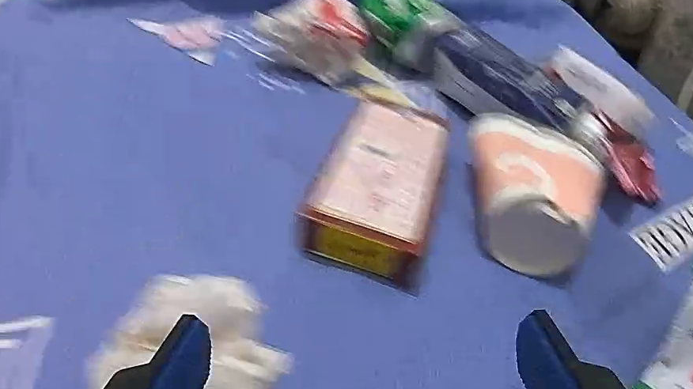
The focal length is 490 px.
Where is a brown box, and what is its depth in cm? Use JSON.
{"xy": [379, 183], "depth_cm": 24.0}
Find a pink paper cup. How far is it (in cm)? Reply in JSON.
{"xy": [539, 190], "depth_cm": 22.8}
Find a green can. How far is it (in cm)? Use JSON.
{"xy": [403, 25], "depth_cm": 36.2}
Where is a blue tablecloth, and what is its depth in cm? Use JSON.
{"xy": [62, 141], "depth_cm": 24.7}
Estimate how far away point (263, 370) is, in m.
0.155
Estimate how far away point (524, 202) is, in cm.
22.8
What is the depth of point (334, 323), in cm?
20.7
